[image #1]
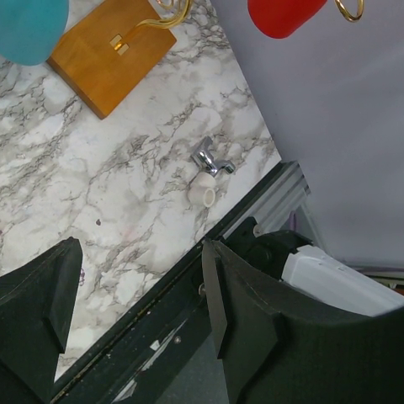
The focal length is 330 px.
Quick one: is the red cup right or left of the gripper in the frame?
Right
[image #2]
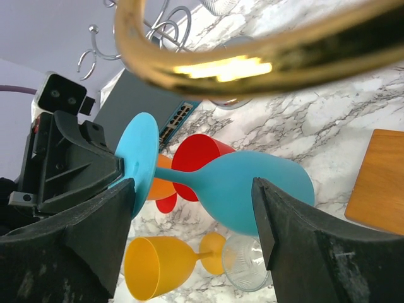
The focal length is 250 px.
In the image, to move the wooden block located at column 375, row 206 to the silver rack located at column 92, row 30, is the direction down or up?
Up
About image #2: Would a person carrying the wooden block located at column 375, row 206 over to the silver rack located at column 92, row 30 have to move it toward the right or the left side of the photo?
Left
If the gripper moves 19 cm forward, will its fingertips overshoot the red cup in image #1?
Nope
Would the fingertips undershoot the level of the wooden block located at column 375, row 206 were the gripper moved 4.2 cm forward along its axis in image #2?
Yep
